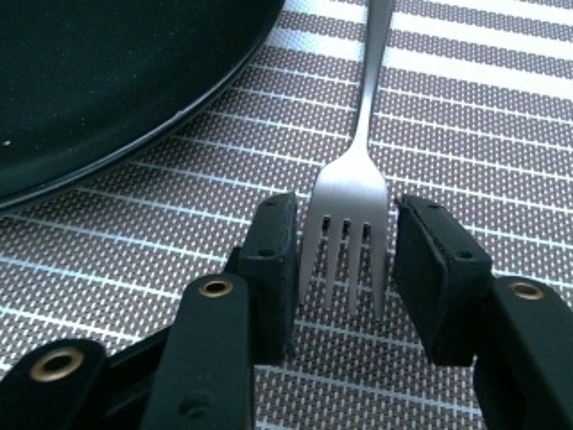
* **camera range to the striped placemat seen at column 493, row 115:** 135 mm
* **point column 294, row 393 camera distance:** 96 mm
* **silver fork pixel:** column 351, row 192
